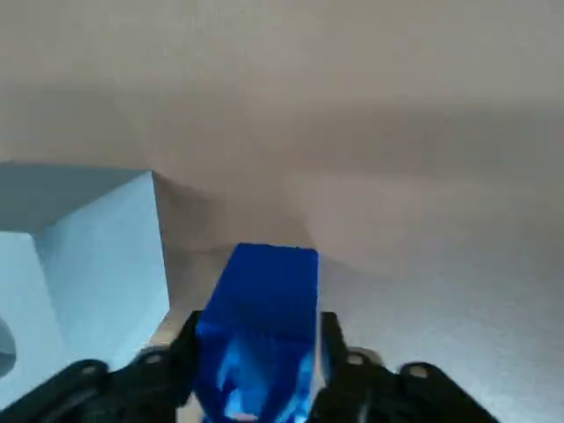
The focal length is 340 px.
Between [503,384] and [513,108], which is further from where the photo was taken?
[503,384]

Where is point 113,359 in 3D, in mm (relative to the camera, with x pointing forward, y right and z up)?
(159, -80, -67)

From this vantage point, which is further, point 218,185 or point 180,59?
point 218,185

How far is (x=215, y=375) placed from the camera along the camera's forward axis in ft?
0.396

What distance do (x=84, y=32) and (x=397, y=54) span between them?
14.4cm

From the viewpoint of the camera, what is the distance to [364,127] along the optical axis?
0.159m

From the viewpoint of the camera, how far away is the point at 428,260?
0.589 feet

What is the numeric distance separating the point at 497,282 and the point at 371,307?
6.7 cm

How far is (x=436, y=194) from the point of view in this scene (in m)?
0.166

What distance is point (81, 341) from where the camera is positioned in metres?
0.136

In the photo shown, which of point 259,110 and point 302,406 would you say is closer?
point 302,406

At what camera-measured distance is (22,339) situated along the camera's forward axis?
5.05 inches

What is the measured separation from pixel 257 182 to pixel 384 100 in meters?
0.072

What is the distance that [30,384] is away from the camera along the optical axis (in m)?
0.138

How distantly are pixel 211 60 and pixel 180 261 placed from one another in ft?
0.363

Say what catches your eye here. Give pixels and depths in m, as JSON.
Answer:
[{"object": "blue toy", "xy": [257, 327], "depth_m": 0.122}]

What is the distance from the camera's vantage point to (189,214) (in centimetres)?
18.8

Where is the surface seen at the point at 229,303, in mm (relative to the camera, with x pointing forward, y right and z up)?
(134, -21, -34)
